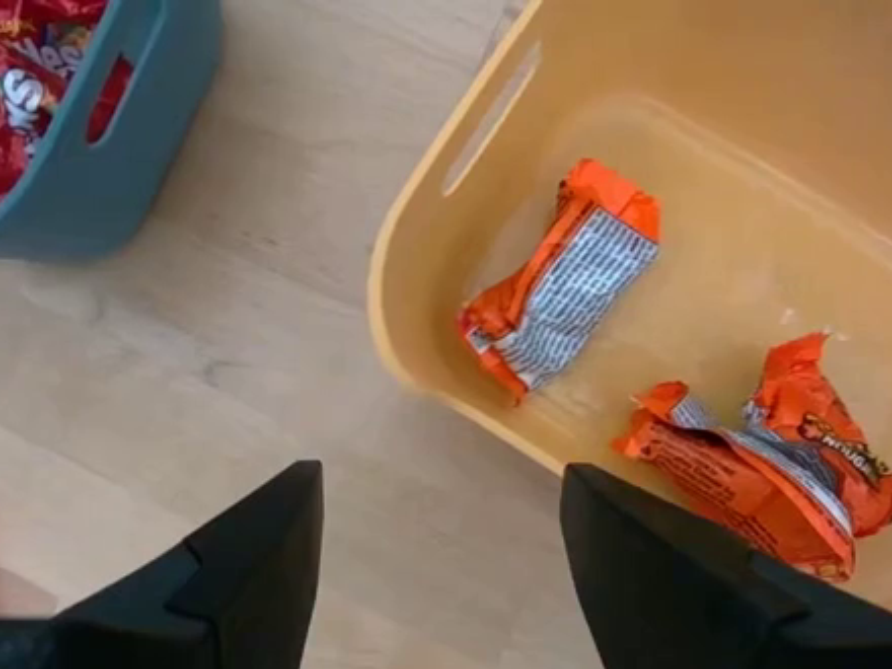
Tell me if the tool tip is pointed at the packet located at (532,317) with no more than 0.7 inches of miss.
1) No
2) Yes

1

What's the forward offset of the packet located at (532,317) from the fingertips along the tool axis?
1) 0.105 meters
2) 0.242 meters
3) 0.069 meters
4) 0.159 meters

1

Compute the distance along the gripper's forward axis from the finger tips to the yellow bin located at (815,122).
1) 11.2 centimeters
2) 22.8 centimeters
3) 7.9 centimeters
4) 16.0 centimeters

1

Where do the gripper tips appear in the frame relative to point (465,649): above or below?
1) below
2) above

2

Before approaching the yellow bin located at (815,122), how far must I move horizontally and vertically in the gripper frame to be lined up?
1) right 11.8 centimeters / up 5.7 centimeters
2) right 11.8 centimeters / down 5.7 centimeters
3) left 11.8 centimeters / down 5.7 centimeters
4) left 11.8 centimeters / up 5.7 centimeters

1

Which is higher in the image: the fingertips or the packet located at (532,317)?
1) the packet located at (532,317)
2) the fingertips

1

